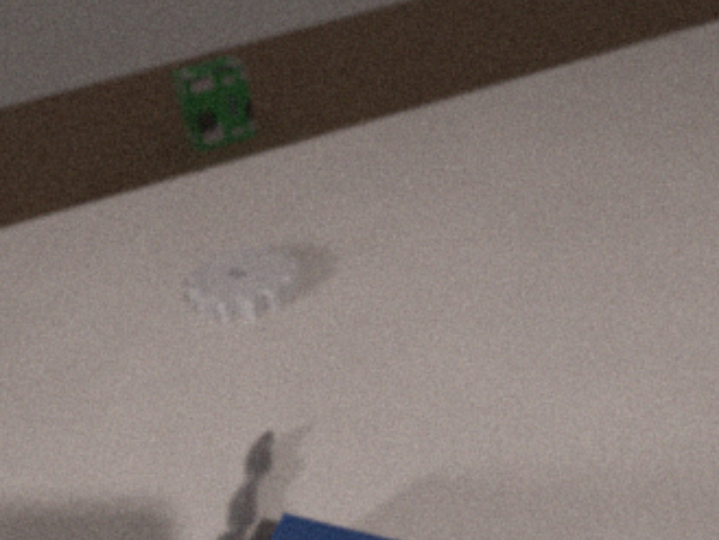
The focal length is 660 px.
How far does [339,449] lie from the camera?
0.225m

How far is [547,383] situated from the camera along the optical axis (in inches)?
9.76

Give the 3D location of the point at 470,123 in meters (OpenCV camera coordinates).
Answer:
(0.071, -0.095, 0.481)

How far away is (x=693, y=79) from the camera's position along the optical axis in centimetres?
50.0

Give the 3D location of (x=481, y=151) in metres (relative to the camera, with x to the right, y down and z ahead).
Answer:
(0.071, -0.069, 0.437)

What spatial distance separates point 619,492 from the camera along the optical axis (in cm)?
20.3

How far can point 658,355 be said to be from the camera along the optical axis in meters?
0.257

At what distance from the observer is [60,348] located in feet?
0.960

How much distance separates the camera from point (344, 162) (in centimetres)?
44.8

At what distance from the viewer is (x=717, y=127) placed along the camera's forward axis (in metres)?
0.427

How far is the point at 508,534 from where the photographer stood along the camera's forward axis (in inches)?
7.56
